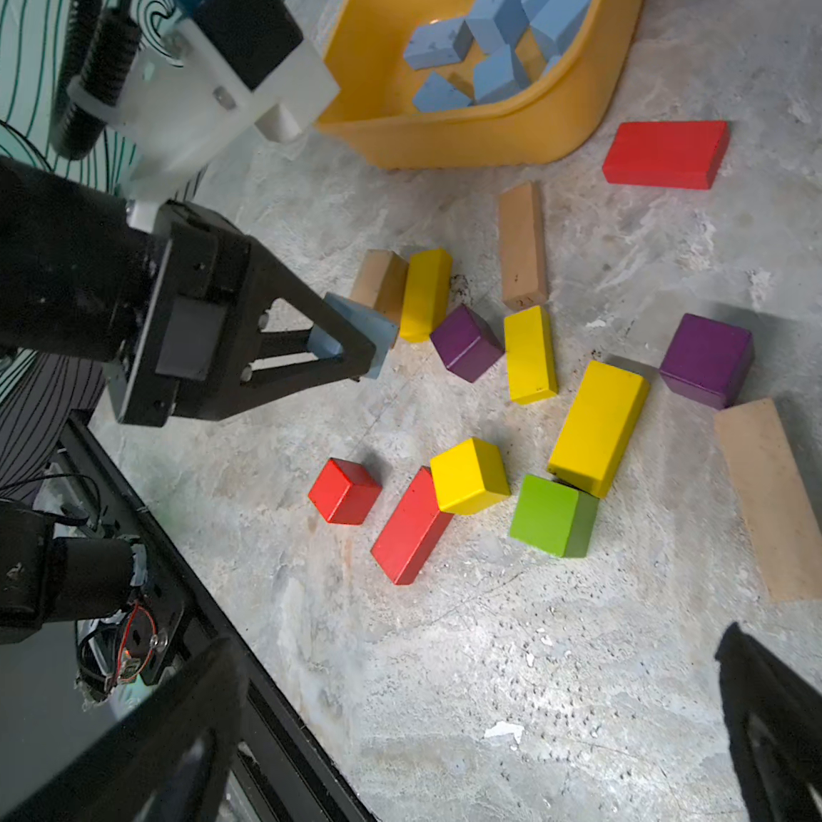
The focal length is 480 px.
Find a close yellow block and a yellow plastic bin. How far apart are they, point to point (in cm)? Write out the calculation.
Close yellow block: pixel (602, 419), depth ~ 24.3 cm
Yellow plastic bin: pixel (526, 130), depth ~ 28.5 cm
Offset across the image ~ 16.0 cm
Depth offset = 28.5 - 24.3 = 4.2 cm
Distance = sqrt(offset across the image**2 + depth offset**2) = sqrt(16.0**2 + 4.2**2) = 16.5 cm
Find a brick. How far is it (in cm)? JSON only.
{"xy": [788, 546], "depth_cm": 19.2}
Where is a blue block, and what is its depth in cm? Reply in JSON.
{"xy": [497, 21], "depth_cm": 34.6}
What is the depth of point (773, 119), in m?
0.255
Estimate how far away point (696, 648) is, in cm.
21.0
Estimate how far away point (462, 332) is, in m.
0.285
